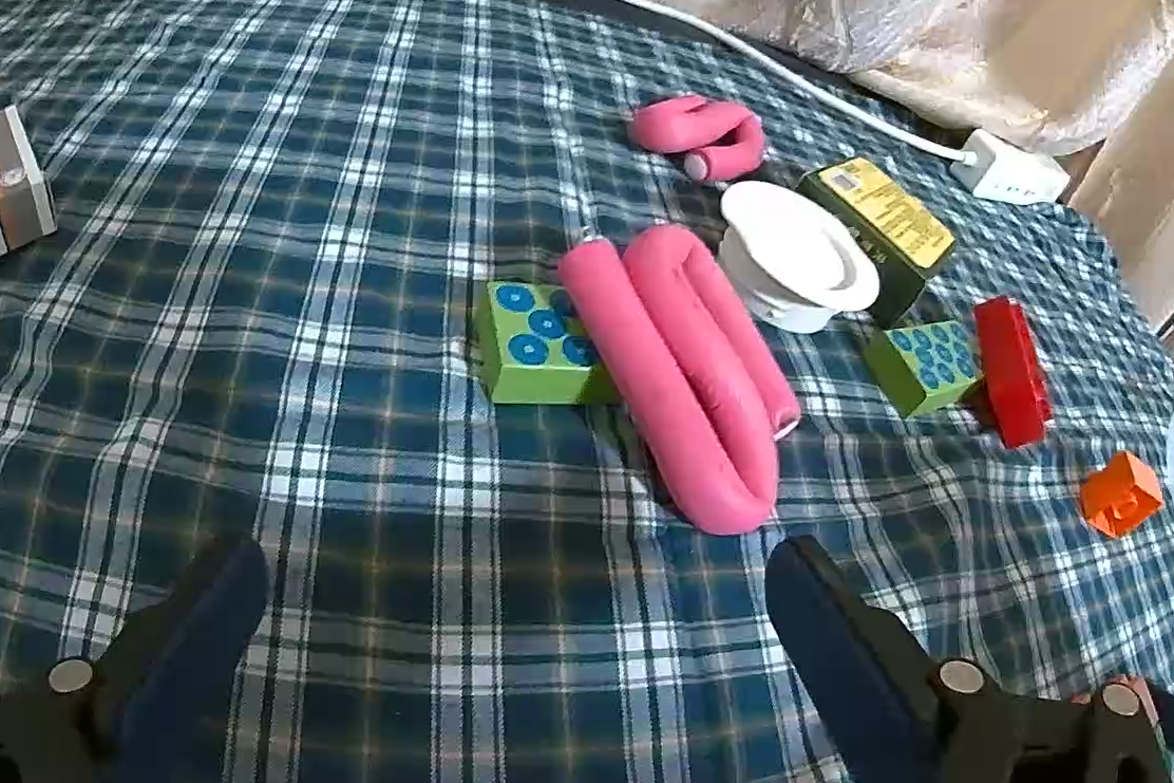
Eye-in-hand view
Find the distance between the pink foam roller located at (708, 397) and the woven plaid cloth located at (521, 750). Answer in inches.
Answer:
3.5 inches
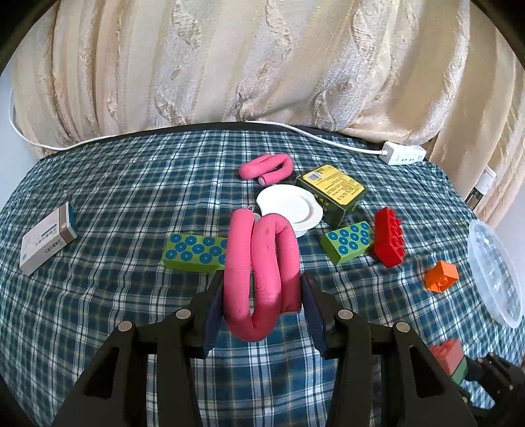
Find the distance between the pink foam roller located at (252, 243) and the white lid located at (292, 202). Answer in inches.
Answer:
4.0 inches
